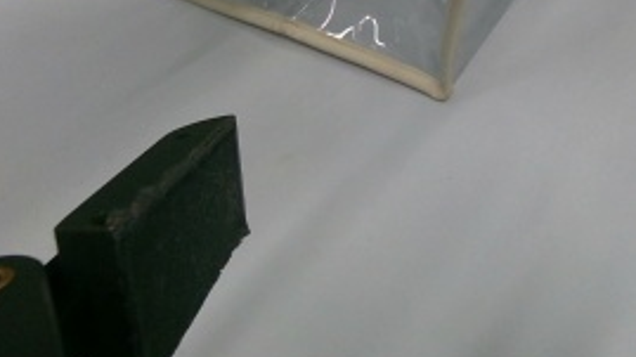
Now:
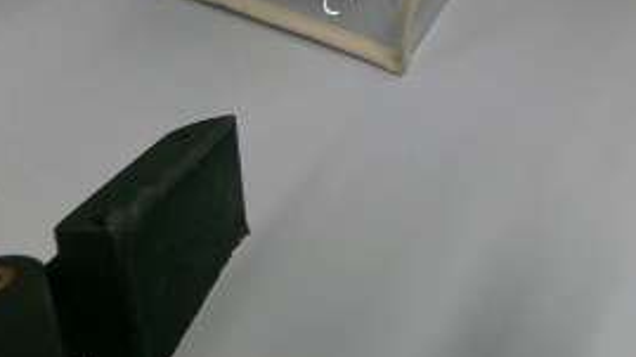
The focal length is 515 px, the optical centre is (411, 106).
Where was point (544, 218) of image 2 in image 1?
[574, 238]
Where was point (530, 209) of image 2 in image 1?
[561, 229]
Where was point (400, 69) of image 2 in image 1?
[443, 96]
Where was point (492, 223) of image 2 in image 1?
[525, 240]
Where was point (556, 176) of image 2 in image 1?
[585, 200]
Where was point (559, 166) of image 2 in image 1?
[588, 192]
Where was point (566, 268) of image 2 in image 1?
[592, 284]
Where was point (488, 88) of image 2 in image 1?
[523, 118]
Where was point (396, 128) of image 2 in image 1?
[438, 150]
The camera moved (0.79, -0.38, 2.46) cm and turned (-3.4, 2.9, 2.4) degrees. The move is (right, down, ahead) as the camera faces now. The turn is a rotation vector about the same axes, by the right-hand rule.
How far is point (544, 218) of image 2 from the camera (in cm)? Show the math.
In image 1: (574, 238)
Lens distortion: small
Corrected for the turn = (574, 238) rotated by (3.4, -2.9, -2.4) degrees = (548, 198)
Parallax in y = 198 - 218 = -20 px
Pixels from centre = 198 - 106 = 92 px
Depth = (focal length * move down - pixels from centre * move ahead) / parallax = (515 * (-0.38) - 92 * 2.46) / (-20) = (-195.7 - 226.32) / (-20) = -422.02 / (-20) = 21.1 cm
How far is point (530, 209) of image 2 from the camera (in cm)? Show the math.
In image 1: (561, 229)
Lens distortion: small
Corrected for the turn = (561, 229) rotated by (3.4, -2.9, -2.4) degrees = (536, 190)
Parallax in y = 190 - 209 = -19 px
Pixels from centre = 190 - 106 = 84 px
Depth = (focal length * move down - pixels from centre * move ahead) / parallax = (515 * (-0.38) - 84 * 2.46) / (-19) = (-195.7 - 206.64) / (-19) = -402.34 / (-19) = 21.2 cm
